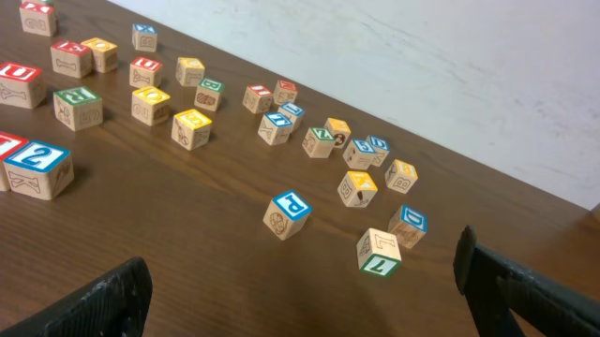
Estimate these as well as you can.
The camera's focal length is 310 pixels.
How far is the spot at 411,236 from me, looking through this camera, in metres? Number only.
0.327
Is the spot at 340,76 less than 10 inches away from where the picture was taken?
no
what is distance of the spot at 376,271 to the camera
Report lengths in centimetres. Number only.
28.9
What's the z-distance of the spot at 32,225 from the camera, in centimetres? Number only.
21.8
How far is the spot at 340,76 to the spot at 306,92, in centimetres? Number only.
7.2
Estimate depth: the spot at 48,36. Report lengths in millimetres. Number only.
409
